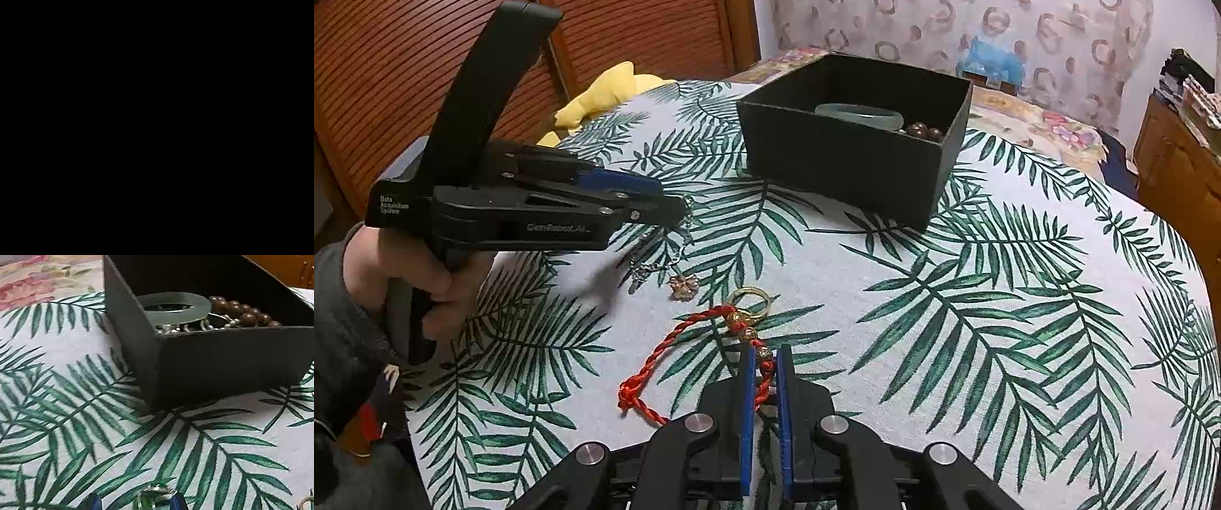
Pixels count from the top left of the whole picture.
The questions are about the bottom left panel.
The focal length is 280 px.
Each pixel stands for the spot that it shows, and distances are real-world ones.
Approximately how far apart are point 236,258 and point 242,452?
0.602 ft

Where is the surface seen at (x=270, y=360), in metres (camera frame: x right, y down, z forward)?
(0.071, -0.016, 0.164)

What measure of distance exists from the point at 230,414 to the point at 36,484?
0.12m

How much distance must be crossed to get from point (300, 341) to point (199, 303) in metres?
0.10

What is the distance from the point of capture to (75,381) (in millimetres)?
178

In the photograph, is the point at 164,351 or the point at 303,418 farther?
the point at 303,418

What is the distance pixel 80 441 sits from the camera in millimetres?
146

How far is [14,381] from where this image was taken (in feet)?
0.57

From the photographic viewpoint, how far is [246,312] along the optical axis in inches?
8.96

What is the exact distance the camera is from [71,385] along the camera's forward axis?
0.17 metres

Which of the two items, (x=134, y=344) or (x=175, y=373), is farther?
(x=134, y=344)

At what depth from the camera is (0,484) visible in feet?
0.40

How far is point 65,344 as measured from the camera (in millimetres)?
204

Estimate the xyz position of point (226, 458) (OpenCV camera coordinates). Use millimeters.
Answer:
(40, 41, 147)

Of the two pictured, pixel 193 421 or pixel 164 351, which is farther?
pixel 193 421

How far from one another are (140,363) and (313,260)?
4.617 feet

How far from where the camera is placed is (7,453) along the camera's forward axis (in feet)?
0.44
